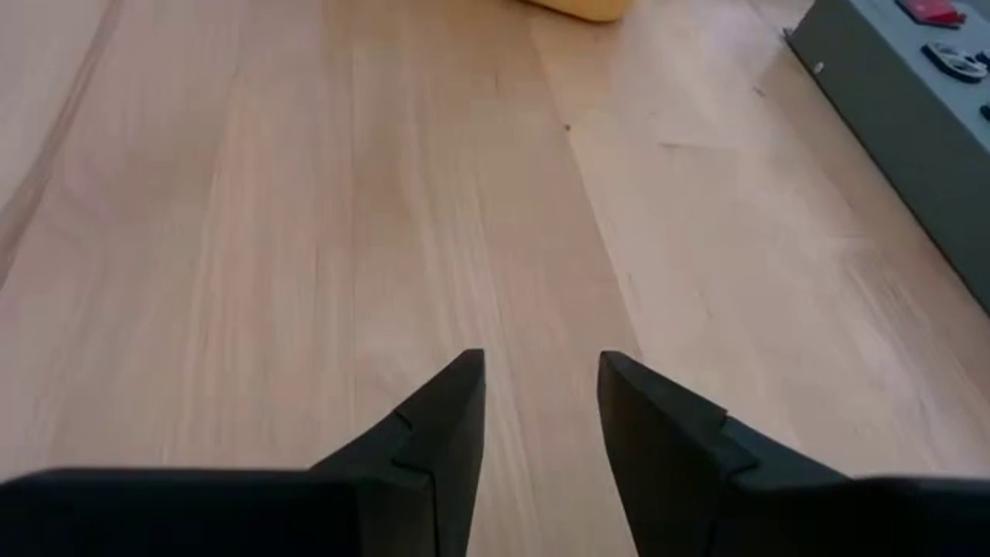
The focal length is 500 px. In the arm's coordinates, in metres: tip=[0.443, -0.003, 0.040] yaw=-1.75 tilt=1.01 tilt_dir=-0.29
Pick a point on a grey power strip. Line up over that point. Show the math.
Grey power strip: pixel (877, 59)
Going straight down, the gripper lands at: (508, 437)
Offset right in the image: about 0.197 m
Offset up in the image: about 0.203 m
Image right, in the arm's axes = (cos(yaw), sin(yaw)) = (cos(-1.75), sin(-1.75)) = (-0.178, -0.984)
Image up, in the arm's axes = (-sin(yaw), cos(yaw)) = (0.984, -0.178)
Move = offset right * image right + offset up * image up = 0.197 * (-0.178, -0.984) + 0.203 * (0.984, -0.178) = (0.165, -0.230) m
New position = tip + move = (0.443, -0.003) + (0.165, -0.230) = (0.608, -0.233) m
Length of the move = sqrt(0.165^2 + (-0.230)^2) = 0.283 m
Lined up before moving (within 0.02 m)? 0.283 >= 0.02, so no
